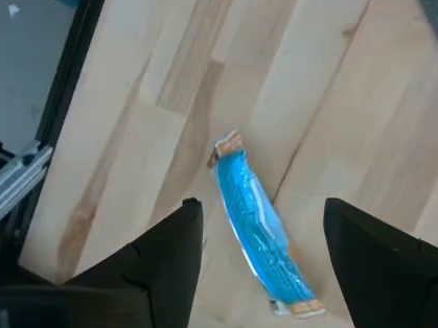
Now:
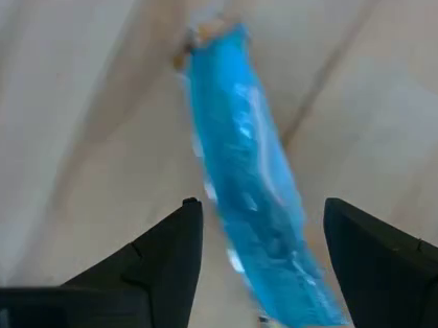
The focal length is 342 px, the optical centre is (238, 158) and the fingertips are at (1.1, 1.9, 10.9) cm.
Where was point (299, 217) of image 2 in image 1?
[284, 242]
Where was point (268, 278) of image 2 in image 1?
[270, 277]
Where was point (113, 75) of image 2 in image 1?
[173, 172]
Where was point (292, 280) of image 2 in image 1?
[283, 276]
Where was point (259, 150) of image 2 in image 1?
[259, 213]
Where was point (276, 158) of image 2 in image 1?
[268, 215]
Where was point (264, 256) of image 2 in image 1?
[267, 266]
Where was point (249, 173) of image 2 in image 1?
[255, 223]
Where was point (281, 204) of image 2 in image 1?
[273, 237]
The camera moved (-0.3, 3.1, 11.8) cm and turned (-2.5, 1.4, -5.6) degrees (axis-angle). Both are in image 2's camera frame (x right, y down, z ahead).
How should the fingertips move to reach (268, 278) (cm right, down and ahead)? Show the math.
Same point in image 1: (270, 277)
Lens distortion: small
With the camera's turn undone = (270, 277) rotated by (2.5, -1.4, 5.6) degrees = (250, 262)
Shift in x = 250 − 268 = -18 px
Pixels from centre = 250 − 238 = 12 px
Depth = (focal length × move right − pixels from centre × move ahead) / shift = (342 × (-0.3) − 12 × 11.8) / (-18) = (-102.6 − 141.6) / (-18) = -244.2 / (-18) = 13.6 cm
Right of the camera = (x − centre x) × depth / focal length = (268 − 238) × 13.6 / 342 = 1.2 cm
Down from the camera = (y − centre y) × depth / focal length = (278 − 158) × 13.6 / 342 = 4.8 cm
Offset = (right, down, depth) − fingertips = (1.2, 4.8, 13.6) − (1.1, 1.9, 10.9) = (0.1, 2.9, 2.7) cm
Between the fingers? no
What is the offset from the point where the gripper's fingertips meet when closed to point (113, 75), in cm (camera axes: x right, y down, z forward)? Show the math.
Same point in image 1: (173, 172)
Lens distortion: small
With the camera's turn undone = (173, 172) rotated by (2.5, -1.4, 5.6) degrees = (164, 150)
Shift in y = 150 − 75 = 75 px
Pixels from centre = 150 − 158 = -8 px
Depth = (focal length × move down − pixels from centre × move ahead) / shift = (342 × 3.1 − (-8) × 11.8) / 75 = (1060.2 − (-94.4)) / 75 = 1154.6 / 75 = 15.4 cm
Right of the camera = (x − centre x) × depth / focal length = (113 − 238) × 15.4 / 342 = -5.6 cm
Down from the camera = (y − centre y) × depth / focal length = (75 − 158) × 15.4 / 342 = -3.7 cm
Offset = (right, down, depth) − fingertips = (-5.6, -3.7, 15.4) − (1.1, 1.9, 10.9) = (-6.7, -5.6, 4.5) cm
Between the fingers? no
